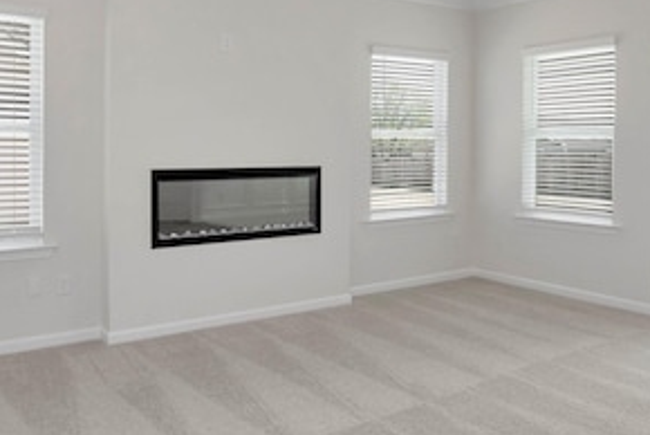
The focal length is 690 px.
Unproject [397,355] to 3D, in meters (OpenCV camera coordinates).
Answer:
(0.46, 0.84, 4.33)

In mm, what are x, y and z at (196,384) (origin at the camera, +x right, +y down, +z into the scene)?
(-691, 892, 3846)

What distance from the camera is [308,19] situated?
5.23m

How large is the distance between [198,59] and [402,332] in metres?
2.36

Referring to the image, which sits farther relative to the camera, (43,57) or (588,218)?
(588,218)

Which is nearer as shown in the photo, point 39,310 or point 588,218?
point 39,310

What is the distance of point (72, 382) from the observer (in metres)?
3.89

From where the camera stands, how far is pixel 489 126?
6.38m

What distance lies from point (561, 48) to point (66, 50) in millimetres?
3885

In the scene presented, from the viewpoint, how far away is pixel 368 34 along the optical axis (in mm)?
5820

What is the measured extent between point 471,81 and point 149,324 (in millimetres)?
3733

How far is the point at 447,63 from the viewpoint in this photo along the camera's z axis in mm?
6322

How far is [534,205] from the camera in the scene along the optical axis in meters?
6.11

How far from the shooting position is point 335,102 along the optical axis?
5433mm

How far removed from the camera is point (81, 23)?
14.6 ft

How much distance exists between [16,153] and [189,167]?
1073 millimetres

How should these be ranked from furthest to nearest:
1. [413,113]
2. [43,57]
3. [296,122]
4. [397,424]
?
[413,113]
[296,122]
[43,57]
[397,424]

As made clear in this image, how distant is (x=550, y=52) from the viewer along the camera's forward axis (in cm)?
577

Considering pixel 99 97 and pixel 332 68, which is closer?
pixel 99 97

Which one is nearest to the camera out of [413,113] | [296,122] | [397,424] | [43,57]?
[397,424]

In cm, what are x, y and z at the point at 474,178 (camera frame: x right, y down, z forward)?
(146, -39, 662)

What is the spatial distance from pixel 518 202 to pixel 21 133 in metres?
4.11

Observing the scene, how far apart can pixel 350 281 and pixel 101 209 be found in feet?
7.24
